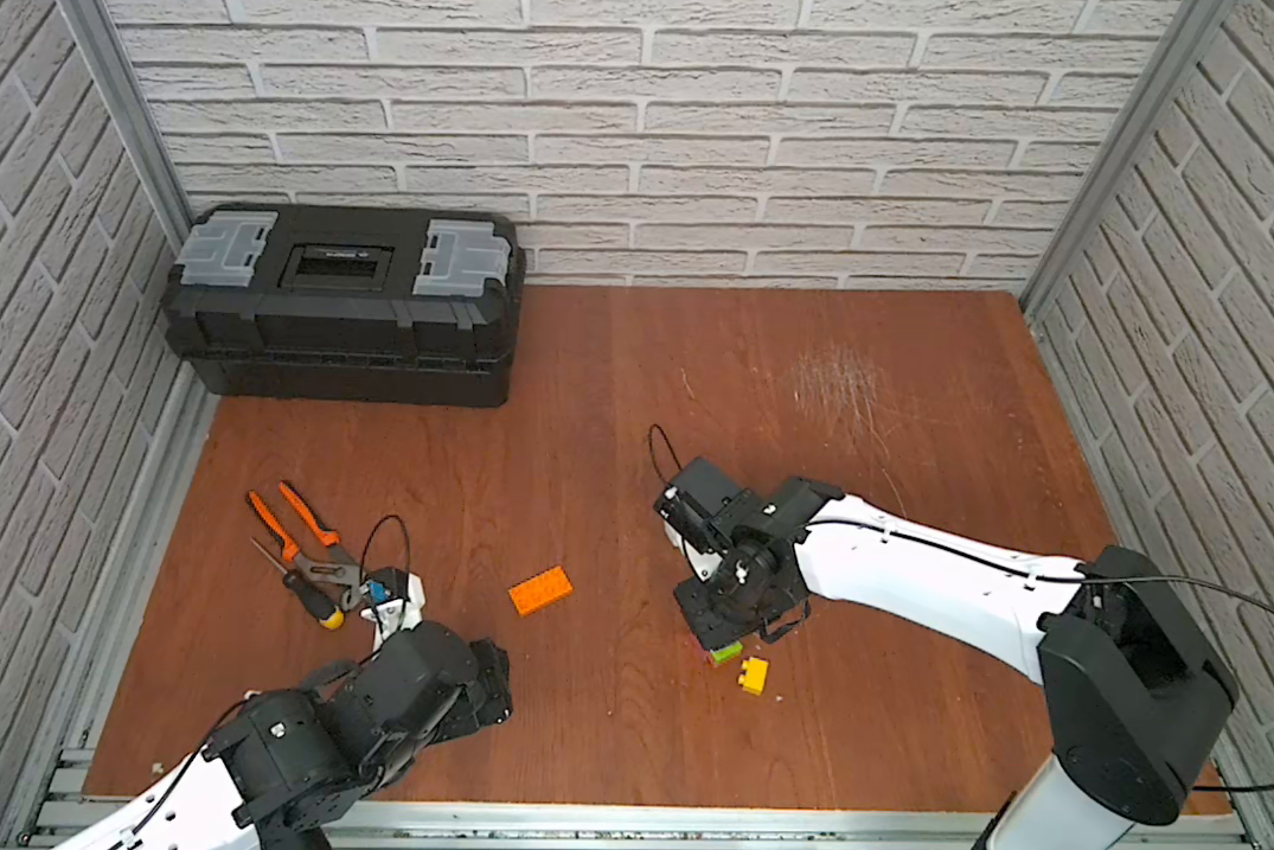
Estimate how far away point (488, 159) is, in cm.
109.6
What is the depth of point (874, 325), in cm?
120.8
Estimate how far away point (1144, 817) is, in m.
0.47
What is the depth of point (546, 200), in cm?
114.4
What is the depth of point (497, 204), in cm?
114.9
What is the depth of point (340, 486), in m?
1.04
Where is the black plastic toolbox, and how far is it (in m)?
(351, 302), 0.984 m
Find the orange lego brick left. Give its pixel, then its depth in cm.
(551, 585), 94.7 cm
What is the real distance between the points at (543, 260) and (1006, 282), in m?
0.67
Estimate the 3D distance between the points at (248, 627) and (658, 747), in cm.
45.1
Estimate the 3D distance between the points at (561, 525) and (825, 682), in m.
0.33
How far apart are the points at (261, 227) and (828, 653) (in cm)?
82.4
